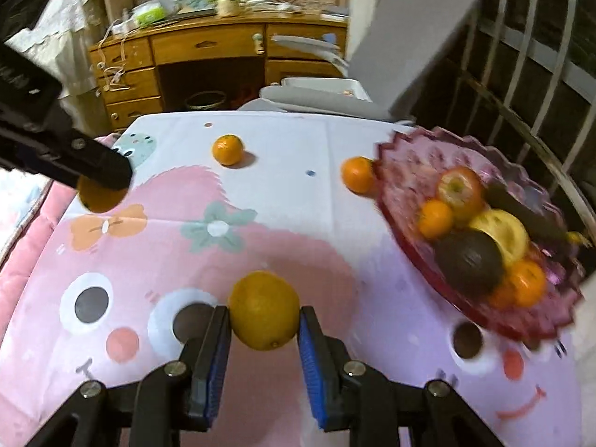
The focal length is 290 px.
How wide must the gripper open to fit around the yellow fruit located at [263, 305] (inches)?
1.1 in
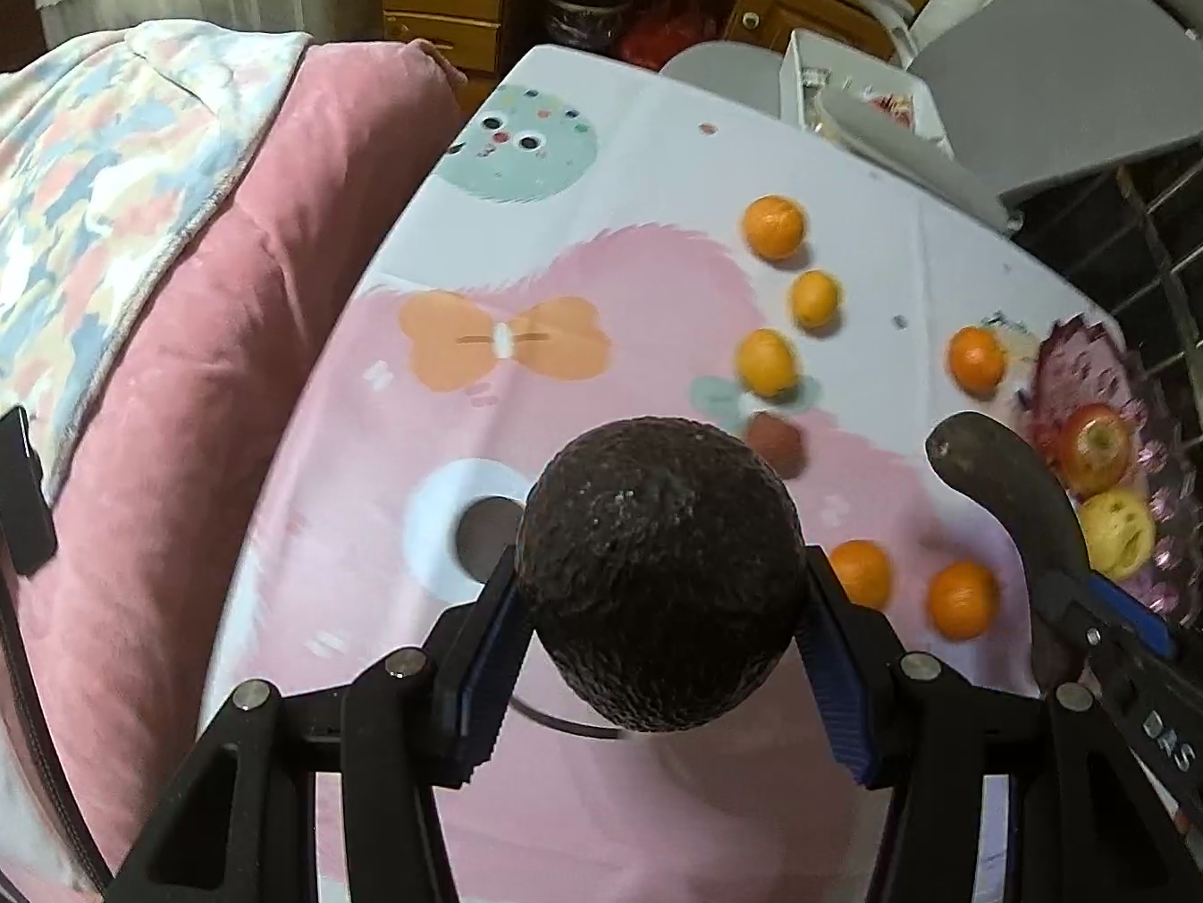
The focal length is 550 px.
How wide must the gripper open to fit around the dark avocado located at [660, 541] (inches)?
2.0 in
